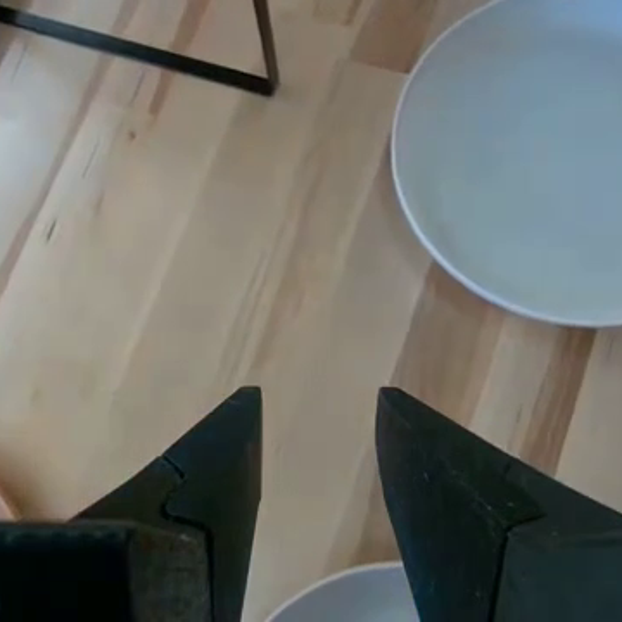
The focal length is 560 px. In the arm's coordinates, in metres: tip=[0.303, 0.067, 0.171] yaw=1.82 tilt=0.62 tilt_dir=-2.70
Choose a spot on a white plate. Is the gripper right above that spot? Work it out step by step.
White plate: at (588, 152)
Where the gripper would land: (345, 444)
Gap right in the image: about 0.135 m
Gap up in the image: about 0.152 m
Image right, in the arm's axes = (cos(yaw), sin(yaw)) = (cos(1.82), sin(1.82)) = (-0.247, 0.969)
Image up, in the arm's axes = (-sin(yaw), cos(yaw)) = (-0.969, -0.247)
Move = gap right * image right + gap up * image up = 0.135 * (-0.247, 0.969) + 0.152 * (-0.969, -0.247) = (-0.181, 0.093) m
New position = tip + move = (0.303, 0.067) + (-0.181, 0.093) = (0.122, 0.160) m
Distance to move = sqrt((-0.181)^2 + 0.093^2) = 0.203 m
Lined up (within 0.02 m)? 0.203 >= 0.02, so no
